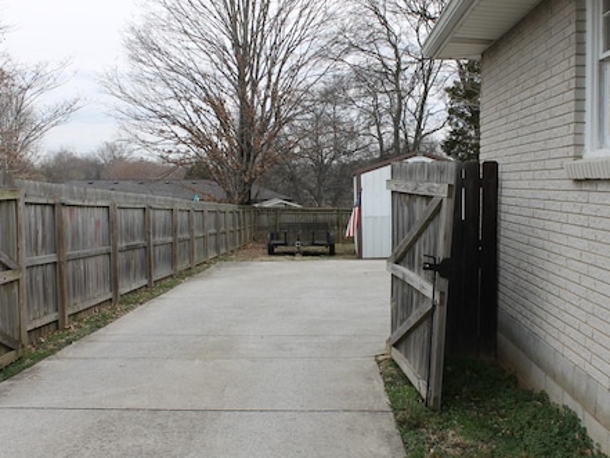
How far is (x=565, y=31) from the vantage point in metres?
4.30

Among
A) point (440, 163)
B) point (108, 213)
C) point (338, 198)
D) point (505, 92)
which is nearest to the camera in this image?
point (440, 163)

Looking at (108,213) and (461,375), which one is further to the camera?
(108,213)

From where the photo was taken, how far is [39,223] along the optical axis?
7153 mm

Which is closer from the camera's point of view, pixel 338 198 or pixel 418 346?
pixel 418 346

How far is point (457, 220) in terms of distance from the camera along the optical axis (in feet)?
18.5

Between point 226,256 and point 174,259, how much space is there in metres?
5.91

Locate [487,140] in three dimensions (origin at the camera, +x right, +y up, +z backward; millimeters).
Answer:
(1977, 959, -6495)

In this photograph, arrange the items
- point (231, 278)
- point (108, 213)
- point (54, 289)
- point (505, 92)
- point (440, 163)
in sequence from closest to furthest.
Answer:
1. point (440, 163)
2. point (505, 92)
3. point (54, 289)
4. point (108, 213)
5. point (231, 278)

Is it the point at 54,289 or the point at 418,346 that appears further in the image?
the point at 54,289

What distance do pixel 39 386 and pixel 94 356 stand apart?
108cm

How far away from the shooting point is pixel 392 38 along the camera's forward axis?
107ft

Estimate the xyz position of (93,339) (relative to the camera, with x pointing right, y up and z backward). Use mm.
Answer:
(-2494, -1308, -7386)

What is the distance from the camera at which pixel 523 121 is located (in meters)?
5.24

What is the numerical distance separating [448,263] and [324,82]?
28183mm

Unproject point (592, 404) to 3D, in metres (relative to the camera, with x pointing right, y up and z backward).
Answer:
(1.79, -1.09, -3.71)

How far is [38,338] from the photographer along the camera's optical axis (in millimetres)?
7123

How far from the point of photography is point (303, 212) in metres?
25.6

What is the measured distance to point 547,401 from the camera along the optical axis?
4.46 m

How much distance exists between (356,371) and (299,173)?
37.1 metres

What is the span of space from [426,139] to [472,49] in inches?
1141

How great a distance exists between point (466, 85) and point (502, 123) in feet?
73.9

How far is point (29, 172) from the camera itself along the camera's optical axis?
25.9 m
